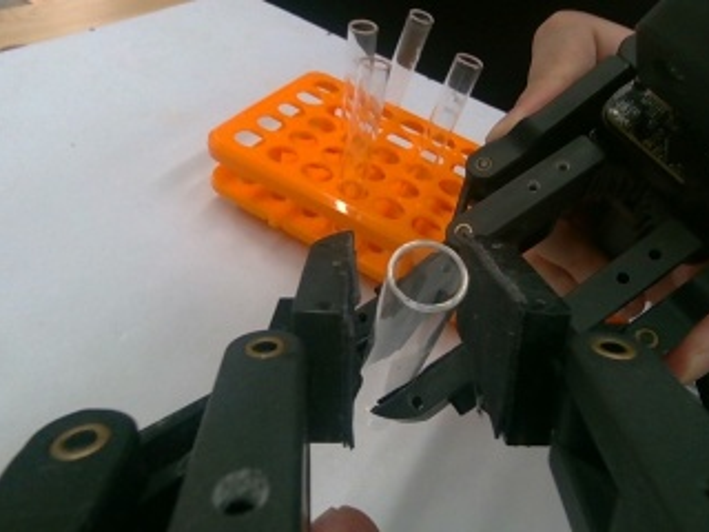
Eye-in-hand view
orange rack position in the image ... (311, 167)
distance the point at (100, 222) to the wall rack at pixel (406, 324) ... Not visible
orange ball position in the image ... Orange ball not found
